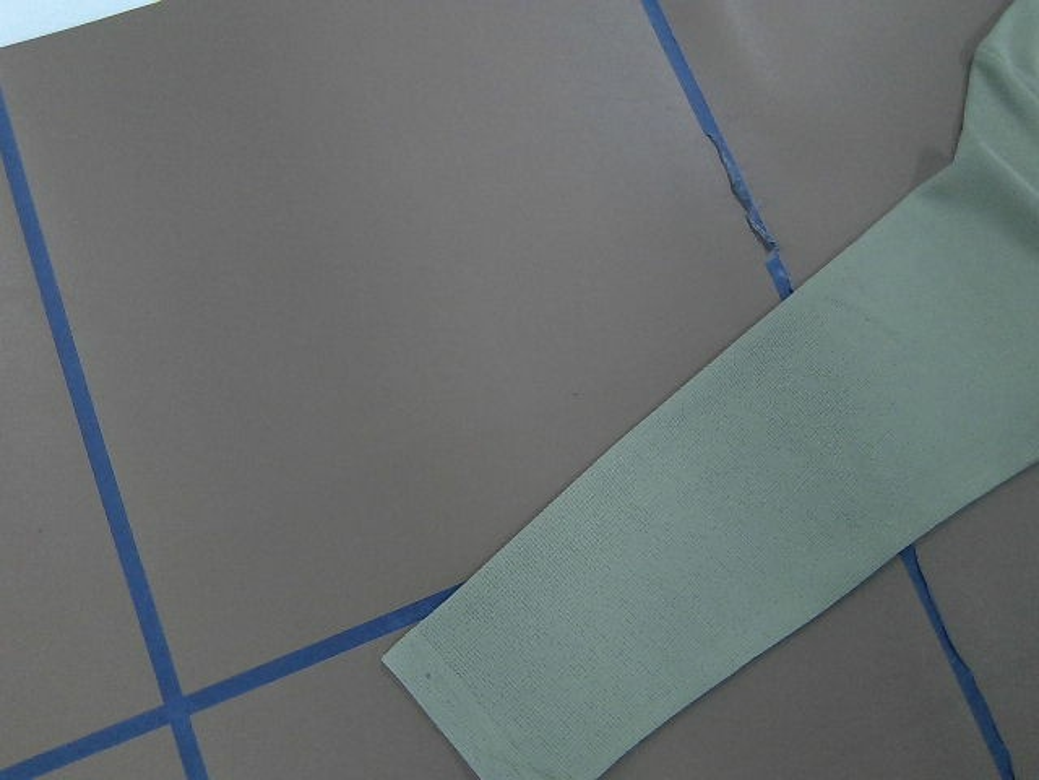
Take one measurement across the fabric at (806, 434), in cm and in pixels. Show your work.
Real span ≈ 15.2 cm
Edges: (723, 353), (914, 538)
Span in pixels = √((914 − 723)² + (538 − 353)²) = 266 px
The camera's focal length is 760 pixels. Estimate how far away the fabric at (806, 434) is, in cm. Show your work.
Distance from the camera = focal length × real span / span in pixels = 760 × 15.2 / 266 = 43.4 cm
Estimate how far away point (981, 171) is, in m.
0.48
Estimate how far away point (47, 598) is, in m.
0.40
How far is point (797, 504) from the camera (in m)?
0.43
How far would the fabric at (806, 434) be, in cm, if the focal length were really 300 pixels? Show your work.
Distance from the camera = focal length × real span / span in pixels = 300 × 15.2 / 266 = 17.1 cm
